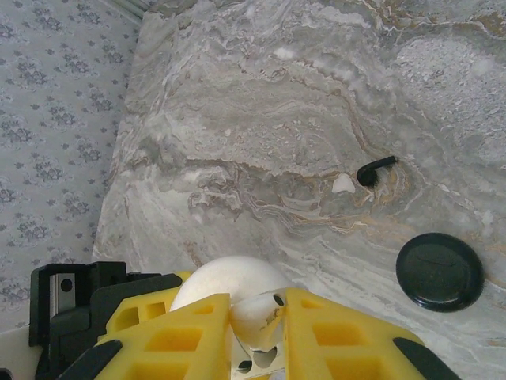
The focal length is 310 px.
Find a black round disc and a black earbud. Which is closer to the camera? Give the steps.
Black round disc: at (438, 268), depth ≈ 19.0 cm
Black earbud: at (366, 174), depth ≈ 24.7 cm
Compare the depths: 19.0 < 24.7
Answer: black round disc
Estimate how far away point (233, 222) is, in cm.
35.1
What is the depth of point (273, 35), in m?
0.374
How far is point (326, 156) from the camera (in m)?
0.286
